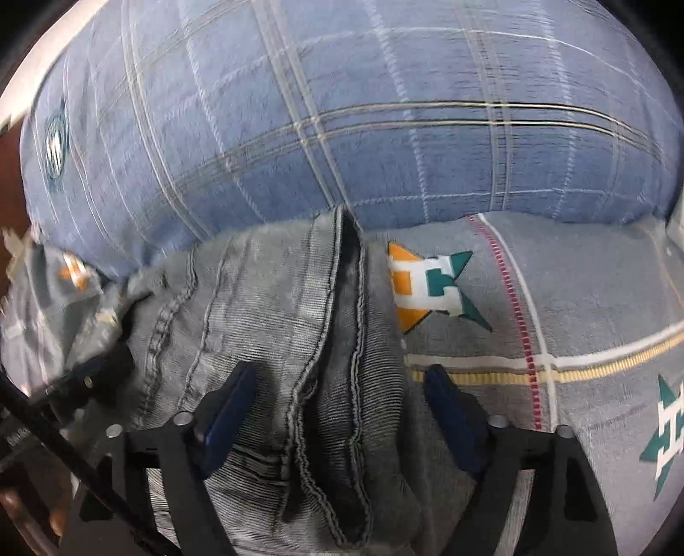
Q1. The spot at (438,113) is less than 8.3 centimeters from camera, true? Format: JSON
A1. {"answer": false}

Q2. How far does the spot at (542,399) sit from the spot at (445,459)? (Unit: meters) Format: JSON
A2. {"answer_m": 0.069}

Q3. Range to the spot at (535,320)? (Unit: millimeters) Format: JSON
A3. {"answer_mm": 137}

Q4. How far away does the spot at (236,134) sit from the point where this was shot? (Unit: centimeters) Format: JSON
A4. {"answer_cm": 18.2}

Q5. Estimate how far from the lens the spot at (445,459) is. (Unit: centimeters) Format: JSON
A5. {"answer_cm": 9.8}

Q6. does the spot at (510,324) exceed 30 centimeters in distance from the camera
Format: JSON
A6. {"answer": false}

